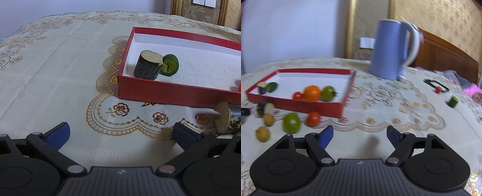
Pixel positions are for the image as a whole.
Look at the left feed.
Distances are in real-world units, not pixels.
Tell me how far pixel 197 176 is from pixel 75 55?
282mm

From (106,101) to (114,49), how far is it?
0.151 m

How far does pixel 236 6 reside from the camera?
722 mm

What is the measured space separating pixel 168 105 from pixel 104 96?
0.258ft

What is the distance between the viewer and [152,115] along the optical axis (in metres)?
0.171

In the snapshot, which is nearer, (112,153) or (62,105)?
(112,153)

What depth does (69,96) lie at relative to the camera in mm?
194

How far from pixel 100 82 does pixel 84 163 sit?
0.118 metres

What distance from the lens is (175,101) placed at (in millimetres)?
175

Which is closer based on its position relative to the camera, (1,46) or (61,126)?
(61,126)

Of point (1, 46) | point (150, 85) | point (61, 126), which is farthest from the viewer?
point (1, 46)

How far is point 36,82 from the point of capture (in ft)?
0.715

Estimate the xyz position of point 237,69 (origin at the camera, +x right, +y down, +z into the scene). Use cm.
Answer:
(23.3, -5.1, 24.4)

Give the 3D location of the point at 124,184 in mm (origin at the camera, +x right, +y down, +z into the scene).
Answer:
(1, 34, 54)

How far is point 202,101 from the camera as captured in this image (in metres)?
0.168

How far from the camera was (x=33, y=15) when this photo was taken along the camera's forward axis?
765mm

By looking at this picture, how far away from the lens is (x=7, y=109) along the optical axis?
0.171 metres
